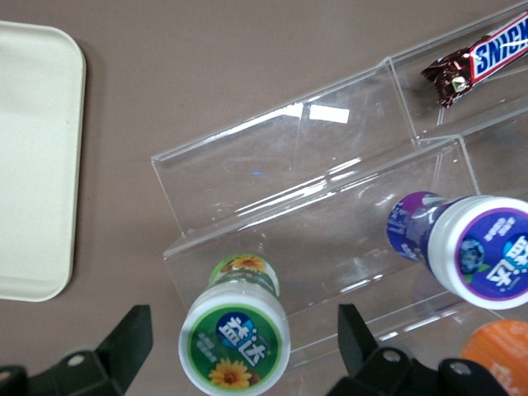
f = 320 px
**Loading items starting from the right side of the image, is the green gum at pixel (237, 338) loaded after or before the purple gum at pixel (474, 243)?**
After

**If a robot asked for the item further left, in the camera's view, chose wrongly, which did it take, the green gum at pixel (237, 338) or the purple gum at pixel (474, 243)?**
The purple gum

